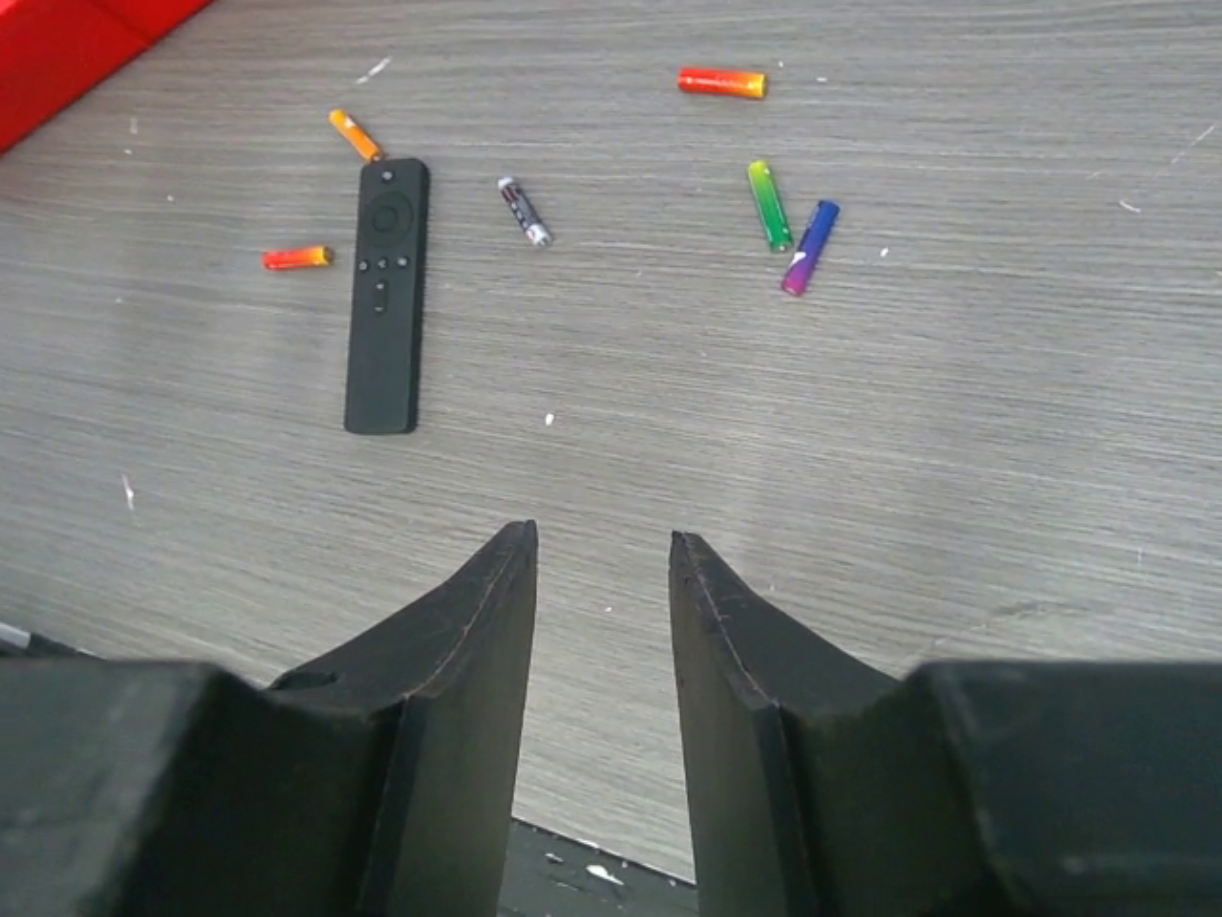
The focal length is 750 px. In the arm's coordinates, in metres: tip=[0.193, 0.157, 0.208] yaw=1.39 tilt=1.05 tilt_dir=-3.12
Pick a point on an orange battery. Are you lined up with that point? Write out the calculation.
Orange battery: at (694, 77)
Spot straight below the gripper: (754, 558)
Gap right in the image ≈ -0.022 m
Gap up in the image ≈ 0.229 m
Image right, in the arm's axes = (cos(yaw), sin(yaw)) = (cos(1.39), sin(1.39)) = (0.180, 0.984)
Image up, in the arm's axes = (-sin(yaw), cos(yaw)) = (-0.984, 0.180)
Move = gap right * image right + gap up * image up = -0.022 * (0.180, 0.984) + 0.229 * (-0.984, 0.180) = (-0.229, 0.020) m
New position = tip + move = (0.193, 0.157) + (-0.229, 0.020) = (-0.036, 0.177) m
Length of the move = sqrt((-0.229)^2 + 0.020^2) = 0.230 m
Lined up (within 0.02 m)? 0.230 >= 0.02, so no
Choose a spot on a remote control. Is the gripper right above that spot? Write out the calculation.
Remote control: at (392, 220)
Spot straight below the gripper: (754, 558)
Gap right in the image ≈ -0.186 m
Gap up in the image ≈ 0.177 m
Image right, in the arm's axes = (cos(yaw), sin(yaw)) = (cos(1.39), sin(1.39)) = (0.180, 0.984)
Image up, in the arm's axes = (-sin(yaw), cos(yaw)) = (-0.984, 0.180)
Move = gap right * image right + gap up * image up = -0.186 * (0.180, 0.984) + 0.177 * (-0.984, 0.180) = (-0.208, -0.151) m
New position = tip + move = (0.193, 0.157) + (-0.208, -0.151) = (-0.015, 0.006) m
Length of the move = sqrt((-0.208)^2 + (-0.151)^2) = 0.257 m
Lined up (within 0.02 m)? 0.257 >= 0.02, so no
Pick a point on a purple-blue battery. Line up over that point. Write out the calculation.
Purple-blue battery: at (816, 234)
Spot straight below the gripper: (754, 558)
Gap right in the image ≈ 0.032 m
Gap up in the image ≈ 0.142 m
Image right, in the arm's axes = (cos(yaw), sin(yaw)) = (cos(1.39), sin(1.39)) = (0.180, 0.984)
Image up, in the arm's axes = (-sin(yaw), cos(yaw)) = (-0.984, 0.180)
Move = gap right * image right + gap up * image up = 0.032 * (0.180, 0.984) + 0.142 * (-0.984, 0.180) = (-0.134, 0.057) m
New position = tip + move = (0.193, 0.157) + (-0.134, 0.057) = (0.059, 0.214) m
Length of the move = sqrt((-0.134)^2 + 0.057^2) = 0.146 m
Already lined up (within 0.02 m)? 0.146 >= 0.02, so no
